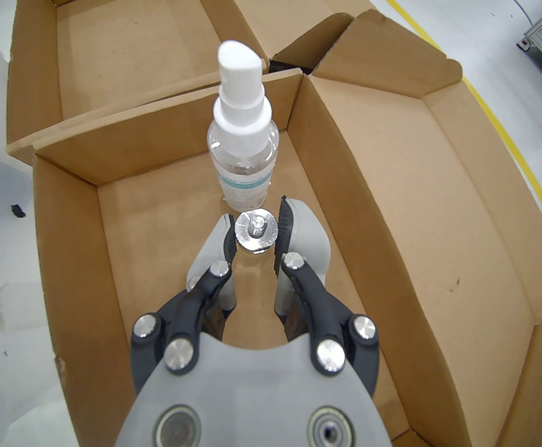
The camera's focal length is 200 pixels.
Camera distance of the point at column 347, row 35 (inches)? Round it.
The point at column 347, row 35 sits about 5 inches away.
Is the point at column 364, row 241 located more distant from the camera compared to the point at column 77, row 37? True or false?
false
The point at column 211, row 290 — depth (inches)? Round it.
3 inches, roughly.
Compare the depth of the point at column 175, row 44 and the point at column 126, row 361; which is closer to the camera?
The point at column 126, row 361 is closer to the camera.
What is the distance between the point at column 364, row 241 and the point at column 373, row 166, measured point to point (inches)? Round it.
Roughly 2 inches.
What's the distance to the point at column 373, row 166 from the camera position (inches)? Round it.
It's about 6 inches away.
